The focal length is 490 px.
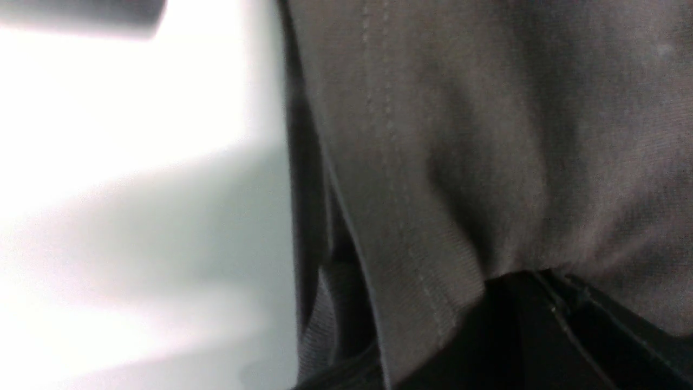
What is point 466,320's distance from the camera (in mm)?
90

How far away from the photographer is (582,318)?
10.2 centimetres

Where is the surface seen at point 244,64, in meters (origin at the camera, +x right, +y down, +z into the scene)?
(-0.026, -0.034, 0.122)

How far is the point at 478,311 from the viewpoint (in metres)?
0.094

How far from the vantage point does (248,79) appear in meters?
0.123

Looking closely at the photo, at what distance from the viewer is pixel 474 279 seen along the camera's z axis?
9.7 cm

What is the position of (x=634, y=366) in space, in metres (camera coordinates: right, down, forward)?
(0.051, 0.030, 0.088)

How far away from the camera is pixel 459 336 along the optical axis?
87 millimetres

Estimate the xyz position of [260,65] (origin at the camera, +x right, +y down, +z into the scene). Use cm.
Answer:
(-2.2, -3.4, 12.2)

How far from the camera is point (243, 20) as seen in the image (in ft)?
0.394

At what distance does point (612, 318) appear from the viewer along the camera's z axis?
0.098 meters

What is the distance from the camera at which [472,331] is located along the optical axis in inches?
3.52
